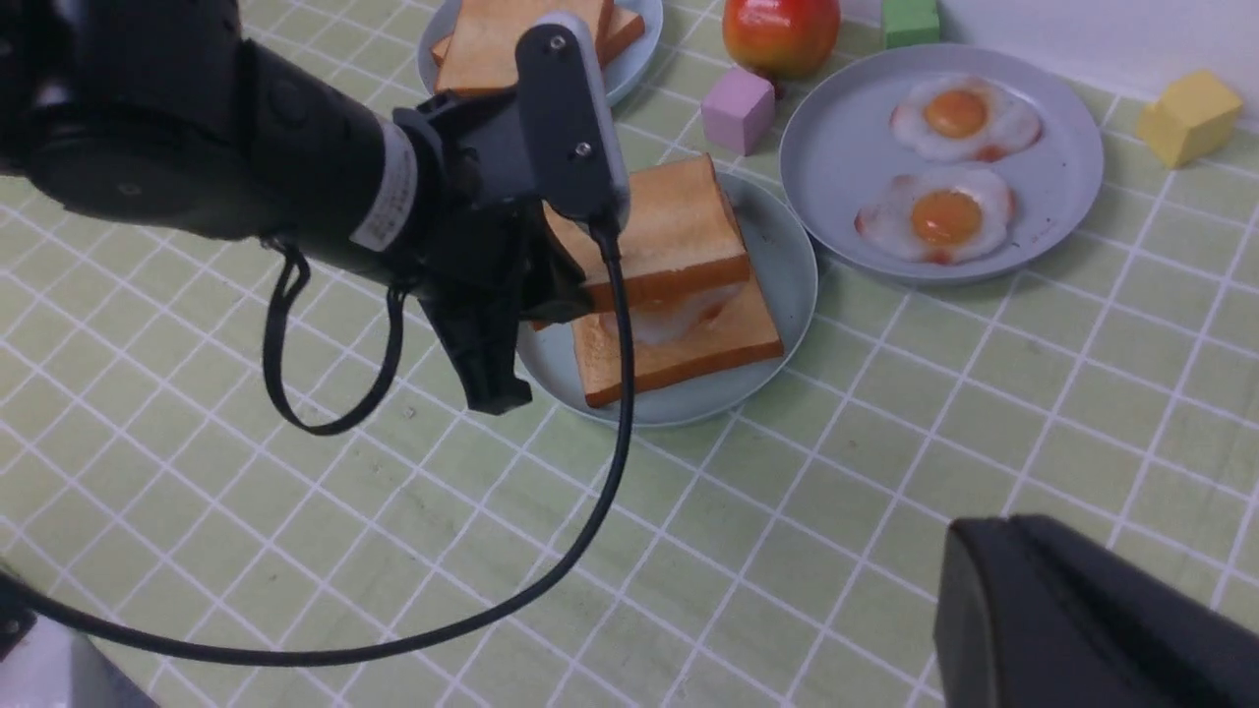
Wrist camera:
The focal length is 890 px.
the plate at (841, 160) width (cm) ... 18.8
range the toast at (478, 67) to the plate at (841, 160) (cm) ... 27.4
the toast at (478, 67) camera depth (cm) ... 65.5
